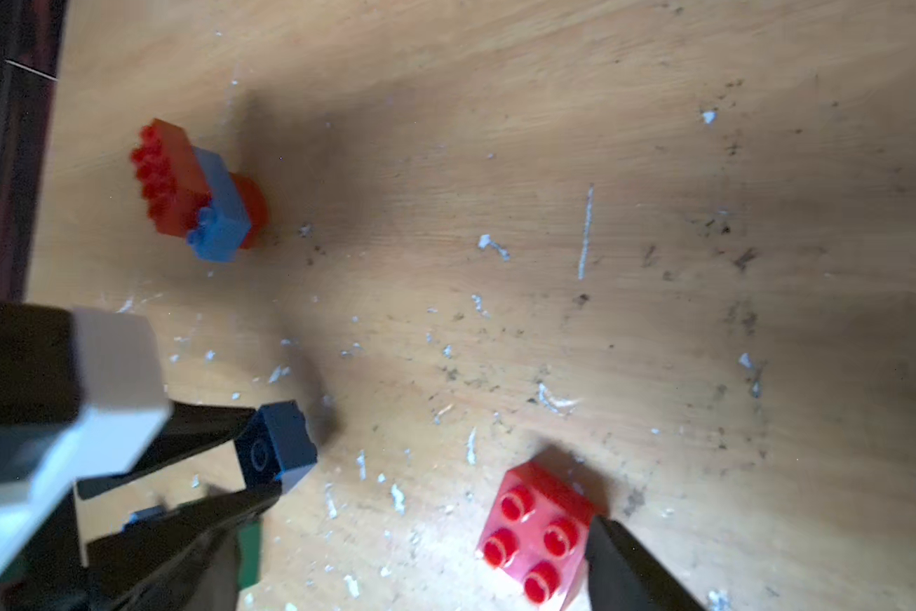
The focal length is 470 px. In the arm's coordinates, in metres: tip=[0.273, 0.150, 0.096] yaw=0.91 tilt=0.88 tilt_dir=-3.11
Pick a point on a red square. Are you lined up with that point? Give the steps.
Red square: pixel (534, 539)
Where the gripper would land if lowered vertically: (544, 484)
Offset right in the picture ≈ -0.003 m
Offset up in the picture ≈ -0.015 m
Picture right, in the arm's axes = (cos(yaw), sin(yaw)) = (cos(0.91), sin(0.91)) = (0.614, 0.790)
Picture up, in the arm's axes = (-sin(yaw), cos(yaw)) = (-0.790, 0.614)
Move = offset right × picture right + offset up × picture up = -0.003 × (0.614, 0.790) + (-0.015) × (-0.790, 0.614) = (0.010, -0.012) m
Goal = tip + move = (0.273, 0.150) + (0.010, -0.012) = (0.283, 0.138) m
Length of the move = √(0.010² + (-0.012)²) = 0.016 m
Lined up (within 0.02 m)? 0.016 < 0.02, so yes
